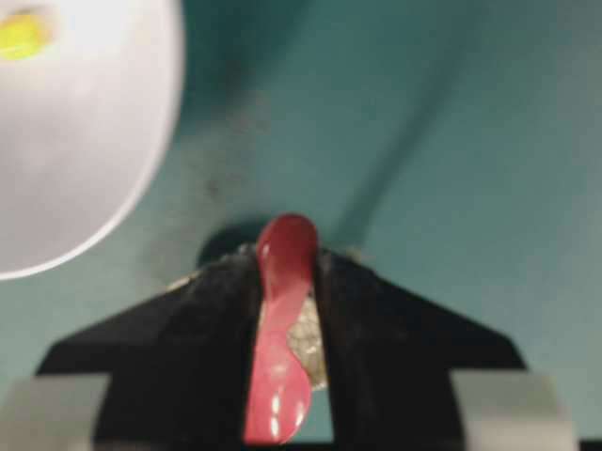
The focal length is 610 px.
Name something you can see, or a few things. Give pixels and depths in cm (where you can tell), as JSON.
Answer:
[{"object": "bowl", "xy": [94, 141], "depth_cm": 22.9}, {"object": "block", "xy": [22, 36], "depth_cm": 22.3}, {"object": "spoon", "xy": [280, 329]}]

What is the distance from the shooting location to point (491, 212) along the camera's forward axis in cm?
24.8

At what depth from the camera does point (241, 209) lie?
26.4 centimetres

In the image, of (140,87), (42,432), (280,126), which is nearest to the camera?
(42,432)

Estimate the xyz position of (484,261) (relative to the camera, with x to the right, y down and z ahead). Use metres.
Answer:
(0.079, 0.012, 0.256)

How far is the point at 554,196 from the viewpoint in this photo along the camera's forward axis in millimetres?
240

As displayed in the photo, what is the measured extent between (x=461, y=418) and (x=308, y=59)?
7.38 inches

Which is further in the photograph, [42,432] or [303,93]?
[303,93]

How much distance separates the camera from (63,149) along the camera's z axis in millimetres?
232

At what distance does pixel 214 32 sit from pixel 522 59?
116 millimetres

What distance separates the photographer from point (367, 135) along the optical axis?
0.244 meters

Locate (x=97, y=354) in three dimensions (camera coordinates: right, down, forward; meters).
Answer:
(-0.026, 0.016, 0.081)

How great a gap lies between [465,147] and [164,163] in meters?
0.124

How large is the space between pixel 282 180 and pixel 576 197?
0.383ft

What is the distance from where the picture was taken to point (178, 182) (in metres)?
0.263

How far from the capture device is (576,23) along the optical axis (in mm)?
215

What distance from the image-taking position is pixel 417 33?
0.225m

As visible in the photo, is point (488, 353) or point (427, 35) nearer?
point (488, 353)
